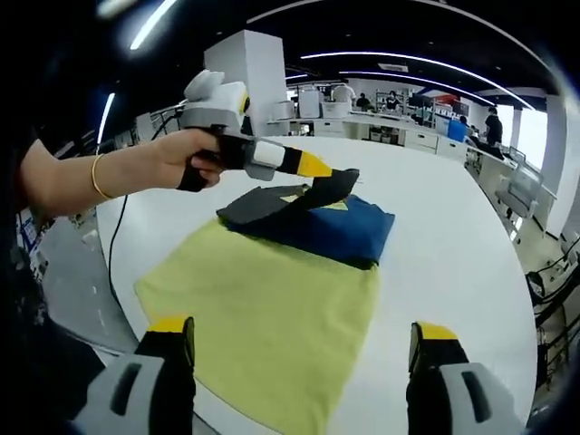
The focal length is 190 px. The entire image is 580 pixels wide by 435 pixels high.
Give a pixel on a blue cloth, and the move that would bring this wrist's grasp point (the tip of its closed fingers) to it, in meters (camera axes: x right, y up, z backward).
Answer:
(299, 245), offset (-0.009, 0.033, -0.177)

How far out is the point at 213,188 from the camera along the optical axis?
1.806ft

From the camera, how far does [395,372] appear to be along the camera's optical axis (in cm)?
13.7

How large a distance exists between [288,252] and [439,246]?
0.265m

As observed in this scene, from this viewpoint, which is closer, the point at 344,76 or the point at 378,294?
the point at 378,294

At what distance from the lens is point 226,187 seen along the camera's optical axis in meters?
0.545

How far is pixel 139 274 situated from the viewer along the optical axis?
0.281 metres

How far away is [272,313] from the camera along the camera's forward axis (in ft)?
0.706

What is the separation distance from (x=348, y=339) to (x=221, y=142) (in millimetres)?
237

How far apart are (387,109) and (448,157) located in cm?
375.5

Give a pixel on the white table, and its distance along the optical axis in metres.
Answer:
(453, 254), 0.246 metres

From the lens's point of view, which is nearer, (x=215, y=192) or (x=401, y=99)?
(x=215, y=192)

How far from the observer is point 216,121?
0.147 m

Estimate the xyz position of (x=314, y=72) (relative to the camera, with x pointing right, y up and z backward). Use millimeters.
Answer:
(483, 4899, -4375)

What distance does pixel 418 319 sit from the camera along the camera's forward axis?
0.177 meters

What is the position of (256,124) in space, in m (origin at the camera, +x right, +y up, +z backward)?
(-0.647, 1.628, -2.555)

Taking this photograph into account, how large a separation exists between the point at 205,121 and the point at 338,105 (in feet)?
7.909

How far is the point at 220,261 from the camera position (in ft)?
0.952

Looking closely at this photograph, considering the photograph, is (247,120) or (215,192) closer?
(215,192)
